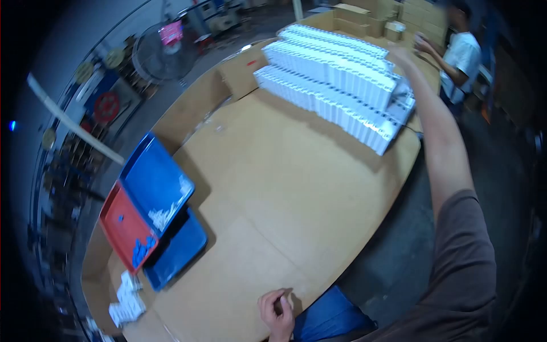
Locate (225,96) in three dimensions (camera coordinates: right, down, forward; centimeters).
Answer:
(-22.7, -34.1, 67.8)

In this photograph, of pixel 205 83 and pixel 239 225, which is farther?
pixel 205 83

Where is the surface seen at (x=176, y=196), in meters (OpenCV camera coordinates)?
(-0.339, 0.069, 0.509)

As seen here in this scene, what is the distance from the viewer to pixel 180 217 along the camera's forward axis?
53.7 cm

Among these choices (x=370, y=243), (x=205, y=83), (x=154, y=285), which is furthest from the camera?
(x=370, y=243)

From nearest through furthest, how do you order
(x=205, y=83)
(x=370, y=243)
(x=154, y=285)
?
1. (x=154, y=285)
2. (x=205, y=83)
3. (x=370, y=243)

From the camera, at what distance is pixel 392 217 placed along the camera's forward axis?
92.1 centimetres

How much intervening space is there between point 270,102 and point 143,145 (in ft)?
1.753

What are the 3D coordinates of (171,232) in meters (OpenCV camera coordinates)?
(-0.396, 0.208, 0.538)

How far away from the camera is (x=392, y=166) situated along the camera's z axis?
0.454 metres

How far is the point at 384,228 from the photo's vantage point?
0.911 meters

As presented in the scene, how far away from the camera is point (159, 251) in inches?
20.78

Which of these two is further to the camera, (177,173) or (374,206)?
(177,173)

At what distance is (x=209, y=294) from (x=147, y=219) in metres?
0.341

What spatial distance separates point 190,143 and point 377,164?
0.695 metres

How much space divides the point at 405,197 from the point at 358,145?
31.26 inches

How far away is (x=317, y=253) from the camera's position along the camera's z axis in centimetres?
42.0

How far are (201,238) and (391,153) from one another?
64.3 cm

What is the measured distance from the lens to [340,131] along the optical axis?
53.4 cm

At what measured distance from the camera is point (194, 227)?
19.73 inches

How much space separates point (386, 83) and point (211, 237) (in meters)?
0.699

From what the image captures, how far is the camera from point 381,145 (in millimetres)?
437
